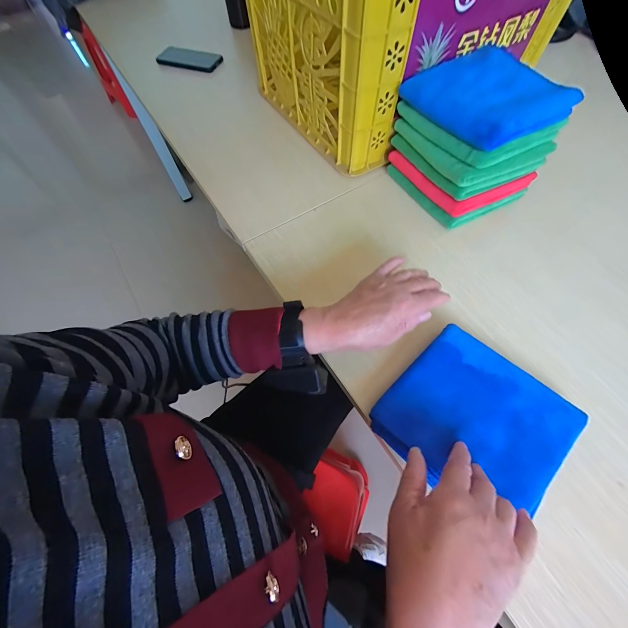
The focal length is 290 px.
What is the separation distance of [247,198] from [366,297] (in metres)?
0.503

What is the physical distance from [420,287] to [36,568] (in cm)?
34.8

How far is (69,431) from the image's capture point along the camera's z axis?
16.2 cm

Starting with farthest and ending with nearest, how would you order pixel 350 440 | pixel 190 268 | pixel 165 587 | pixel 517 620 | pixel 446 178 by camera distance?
pixel 190 268 → pixel 350 440 → pixel 446 178 → pixel 517 620 → pixel 165 587

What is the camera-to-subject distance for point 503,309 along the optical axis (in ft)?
1.277

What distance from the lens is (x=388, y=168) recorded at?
21.28 inches

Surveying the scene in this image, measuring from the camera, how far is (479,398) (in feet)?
1.043

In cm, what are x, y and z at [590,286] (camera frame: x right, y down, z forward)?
(39.3, -3.9, 41.5)

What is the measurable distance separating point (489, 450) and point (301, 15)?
0.658 m

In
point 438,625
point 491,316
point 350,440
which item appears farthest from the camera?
point 350,440

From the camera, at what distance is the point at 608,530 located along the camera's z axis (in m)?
0.287

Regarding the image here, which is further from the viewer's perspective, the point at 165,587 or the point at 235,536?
the point at 235,536

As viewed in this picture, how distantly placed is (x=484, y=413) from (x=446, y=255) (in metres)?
0.226

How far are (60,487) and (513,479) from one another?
360mm

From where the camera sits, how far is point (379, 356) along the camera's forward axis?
0.379 metres

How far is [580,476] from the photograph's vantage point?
315 millimetres

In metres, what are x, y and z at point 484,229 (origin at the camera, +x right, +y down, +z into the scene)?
(0.272, -0.134, 0.464)

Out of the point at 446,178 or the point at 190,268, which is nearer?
the point at 446,178

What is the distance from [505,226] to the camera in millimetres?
468

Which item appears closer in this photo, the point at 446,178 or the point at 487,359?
the point at 487,359

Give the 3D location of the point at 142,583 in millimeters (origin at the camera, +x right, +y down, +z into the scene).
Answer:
(-86, 134, 146)

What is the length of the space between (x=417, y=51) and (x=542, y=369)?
0.465 metres

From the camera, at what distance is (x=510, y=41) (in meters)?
0.504
